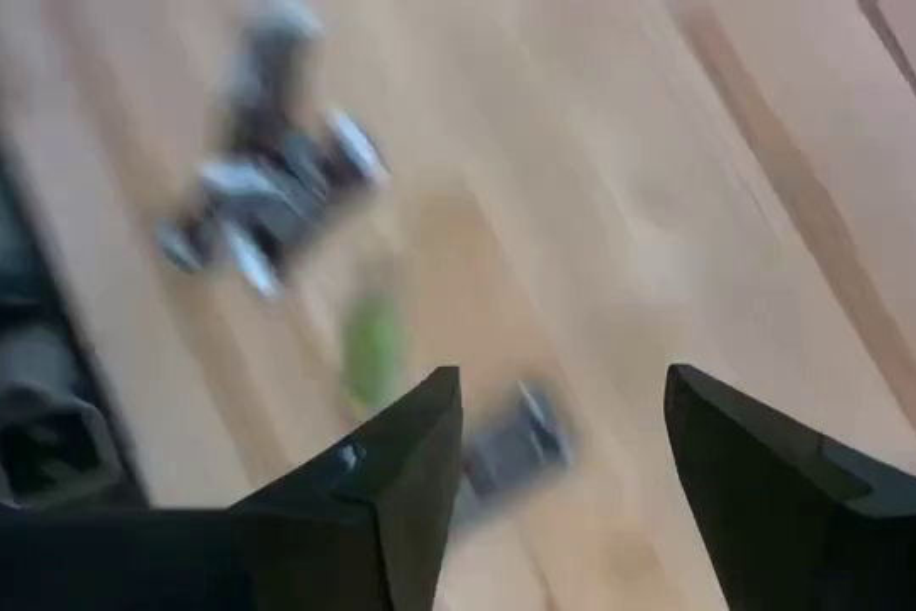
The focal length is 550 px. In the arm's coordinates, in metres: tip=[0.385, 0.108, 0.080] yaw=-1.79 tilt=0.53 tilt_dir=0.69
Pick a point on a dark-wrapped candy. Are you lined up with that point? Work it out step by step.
Dark-wrapped candy: at (521, 445)
Spot straight below the gripper: (659, 347)
Error right in the image: about -0.044 m
Error up in the image: about -0.035 m
Image right, in the arm's axes = (cos(yaw), sin(yaw)) = (cos(-1.79), sin(-1.79)) = (-0.217, -0.976)
Image up, in the arm's axes = (-sin(yaw), cos(yaw)) = (0.976, -0.217)
Move = error right * image right + error up * image up = -0.044 * (-0.217, -0.976) + (-0.035) * (0.976, -0.217) = (-0.025, 0.051) m
Target = tip + move = (0.385, 0.108) + (-0.025, 0.051) = (0.360, 0.159) m
Distance to move = sqrt((-0.025)^2 + 0.051^2) = 0.057 m
Lined up (within 0.02 m)? 0.057 >= 0.02, so no
